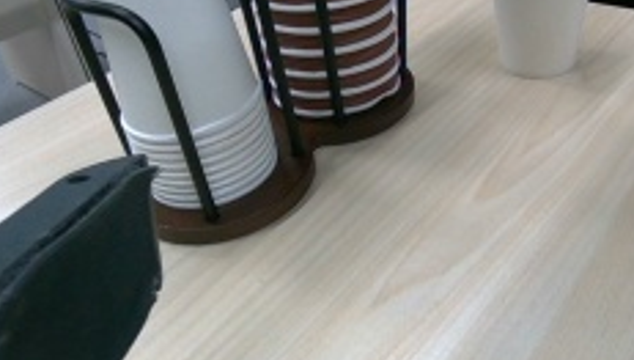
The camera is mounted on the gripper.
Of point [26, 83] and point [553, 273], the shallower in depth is point [553, 273].
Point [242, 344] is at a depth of 26.7 cm.
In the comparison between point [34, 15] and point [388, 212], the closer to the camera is point [388, 212].
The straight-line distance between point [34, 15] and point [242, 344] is 155.0 cm.
